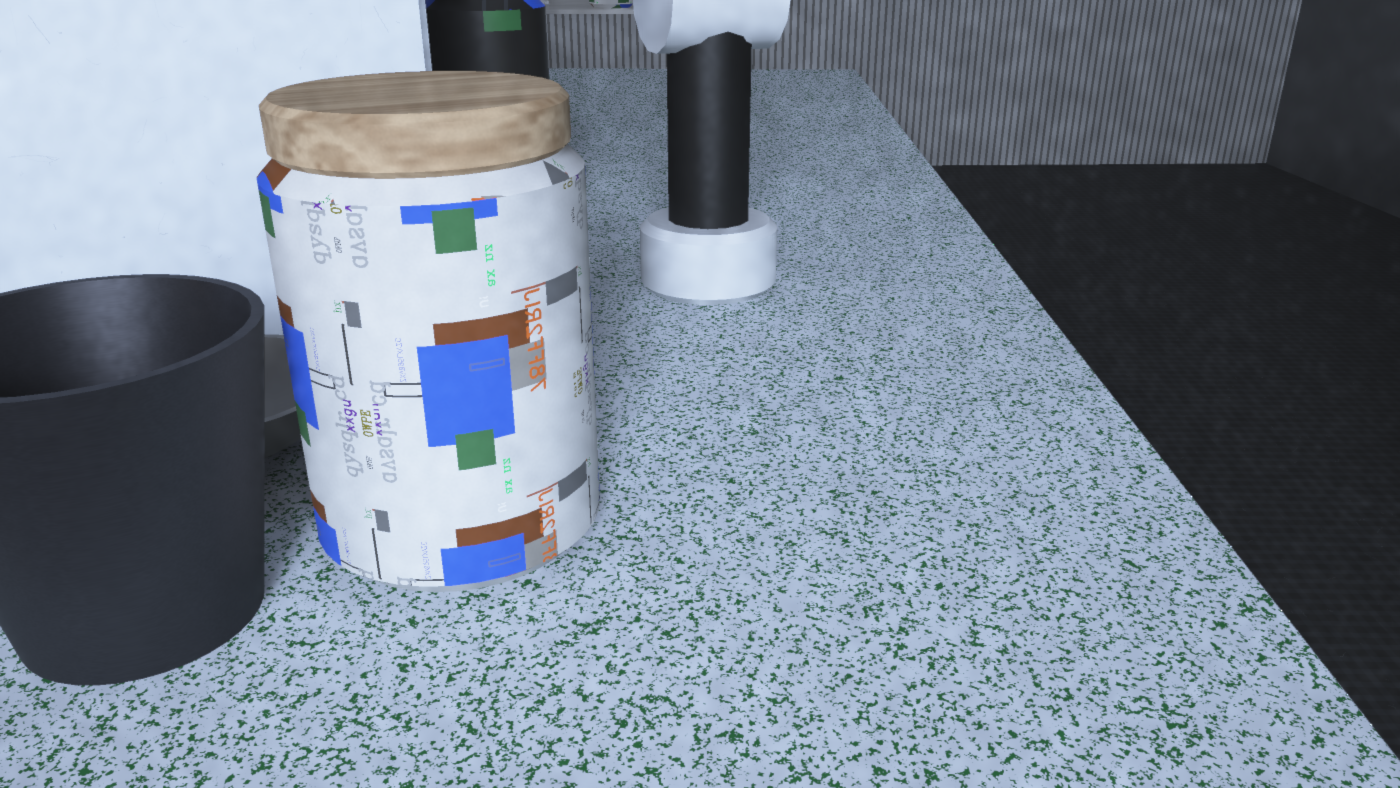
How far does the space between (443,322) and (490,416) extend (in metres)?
0.029

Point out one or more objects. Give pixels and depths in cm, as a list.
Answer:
- jar [435,320]: 25.8 cm

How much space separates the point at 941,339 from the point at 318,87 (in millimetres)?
291

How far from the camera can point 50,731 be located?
24.6 centimetres

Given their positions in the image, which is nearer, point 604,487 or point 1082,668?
point 1082,668

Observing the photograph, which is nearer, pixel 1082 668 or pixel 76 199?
pixel 1082 668

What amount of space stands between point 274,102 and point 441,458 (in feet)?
0.315

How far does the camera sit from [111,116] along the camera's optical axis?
39.7cm

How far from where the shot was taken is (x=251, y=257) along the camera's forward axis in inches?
17.08

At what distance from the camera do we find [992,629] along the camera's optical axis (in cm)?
28.1

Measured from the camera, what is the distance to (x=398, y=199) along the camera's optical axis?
0.806 feet

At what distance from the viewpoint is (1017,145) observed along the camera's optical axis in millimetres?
3725

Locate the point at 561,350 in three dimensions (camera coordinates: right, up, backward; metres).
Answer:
(-0.037, 0.012, -0.282)

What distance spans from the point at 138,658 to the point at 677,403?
0.208m

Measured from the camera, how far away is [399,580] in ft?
0.946

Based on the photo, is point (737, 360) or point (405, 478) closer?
point (405, 478)

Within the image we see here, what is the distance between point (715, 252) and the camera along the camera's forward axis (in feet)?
1.641

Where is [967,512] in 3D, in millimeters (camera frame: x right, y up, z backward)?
(85, -38, -336)
